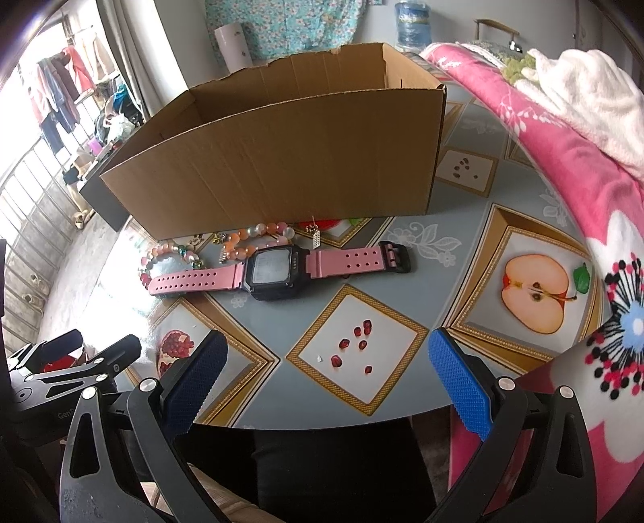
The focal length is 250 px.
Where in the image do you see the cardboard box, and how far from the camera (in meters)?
[282,161], 0.174 meters

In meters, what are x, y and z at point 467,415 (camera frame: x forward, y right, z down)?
(0.068, 0.051, 0.056)

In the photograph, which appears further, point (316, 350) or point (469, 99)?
point (469, 99)

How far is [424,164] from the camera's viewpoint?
0.163m

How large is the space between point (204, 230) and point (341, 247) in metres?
0.147

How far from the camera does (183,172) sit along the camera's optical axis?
17.0cm

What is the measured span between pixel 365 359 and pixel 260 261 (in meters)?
0.105

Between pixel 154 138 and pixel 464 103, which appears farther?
pixel 464 103

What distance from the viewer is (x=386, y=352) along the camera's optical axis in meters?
0.153

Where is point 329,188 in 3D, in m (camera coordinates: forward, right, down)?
(0.191, 0.001, -0.061)

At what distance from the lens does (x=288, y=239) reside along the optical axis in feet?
0.693

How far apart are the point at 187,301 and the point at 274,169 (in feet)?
0.458

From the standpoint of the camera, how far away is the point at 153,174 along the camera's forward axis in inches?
6.41

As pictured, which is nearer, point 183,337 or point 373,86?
point 183,337

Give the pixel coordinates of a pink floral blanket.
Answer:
(563,152)

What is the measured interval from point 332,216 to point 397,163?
0.252 feet

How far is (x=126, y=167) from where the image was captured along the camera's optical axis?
149 millimetres

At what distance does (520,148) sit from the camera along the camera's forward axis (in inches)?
9.05

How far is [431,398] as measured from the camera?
13.0 centimetres
